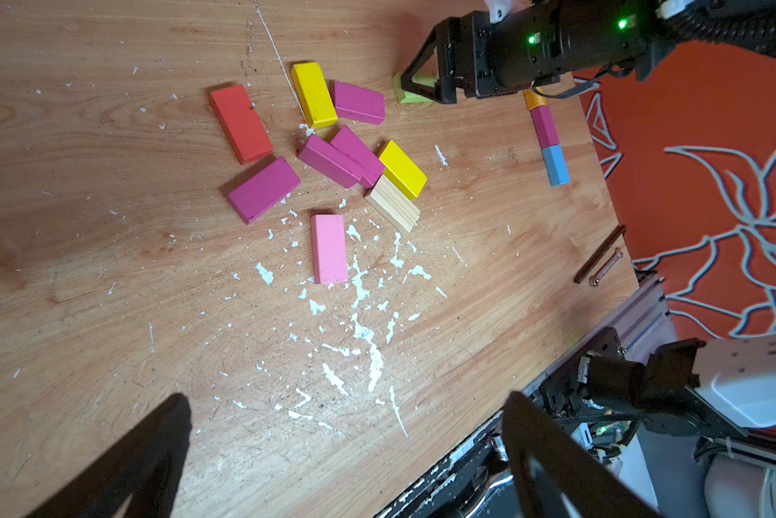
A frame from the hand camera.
Query: Determine the lateral and vertical displacement of the end effector required to align it with the red block near (244, 127) in the tool frame.
Result: Left 8.8 cm and up 4.2 cm.
Query: What planar move lines the claw up with the yellow block near (309, 79), no forward motion?
Result: Left 3.6 cm and up 7.5 cm.
Query: How long is a straight line from the fingertips to the magenta block near (262, 191)?
Result: Around 20.5 cm.
